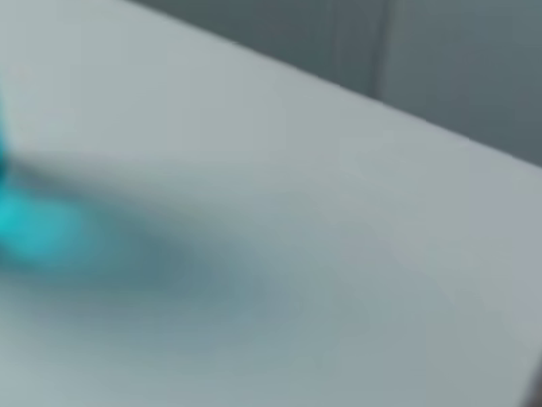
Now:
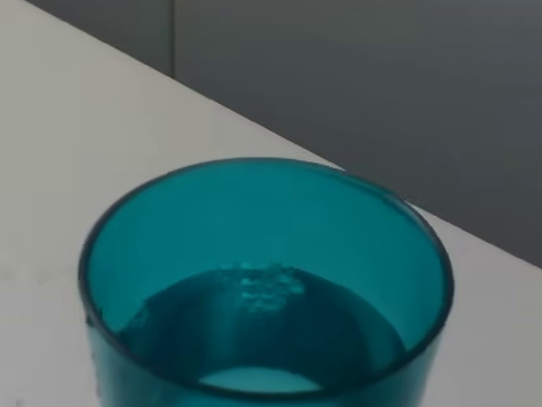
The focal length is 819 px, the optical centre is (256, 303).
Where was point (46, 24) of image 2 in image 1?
out of view
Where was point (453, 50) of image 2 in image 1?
out of view
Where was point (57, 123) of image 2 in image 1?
out of view
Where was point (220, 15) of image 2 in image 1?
out of view
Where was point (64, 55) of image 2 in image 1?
out of view
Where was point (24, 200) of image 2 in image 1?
out of view
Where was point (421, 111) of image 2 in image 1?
out of view
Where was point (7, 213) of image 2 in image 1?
out of view
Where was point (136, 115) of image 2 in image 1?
out of view
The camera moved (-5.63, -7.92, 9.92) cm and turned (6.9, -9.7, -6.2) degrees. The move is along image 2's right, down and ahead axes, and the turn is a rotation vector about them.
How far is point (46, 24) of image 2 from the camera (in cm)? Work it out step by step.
Match in image 1: out of view, so can't triangulate
Estimated depth ≈ 43.7 cm
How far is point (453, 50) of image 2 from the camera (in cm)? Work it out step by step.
Match in image 1: out of view, so can't triangulate
Estimated depth ≈ 41.8 cm
